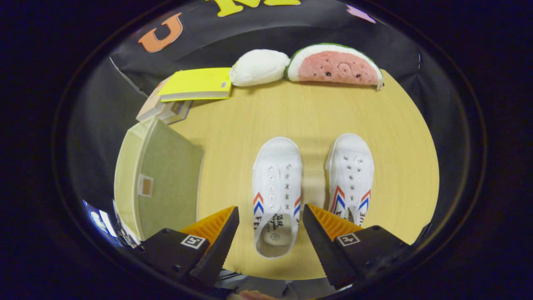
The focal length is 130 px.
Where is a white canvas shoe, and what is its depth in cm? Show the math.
Pixel: (271, 190)
Endpoints: (253, 196), (300, 198)
Size in the image = √((300 - 253)² + (198 - 196)²) = 47 px
Actual size ≈ 6.7 cm
Distance from the camera = focal length · actual size / size in the image = 130 · 6.7 / 47 = 18.5 cm
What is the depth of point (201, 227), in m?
0.09
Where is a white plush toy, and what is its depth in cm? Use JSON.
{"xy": [258, 69], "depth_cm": 29.4}
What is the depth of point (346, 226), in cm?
8.7
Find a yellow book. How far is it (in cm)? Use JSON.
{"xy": [197, 83], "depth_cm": 31.9}
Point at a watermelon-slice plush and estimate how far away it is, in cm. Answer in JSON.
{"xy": [330, 63], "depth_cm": 23.9}
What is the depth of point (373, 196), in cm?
17.6
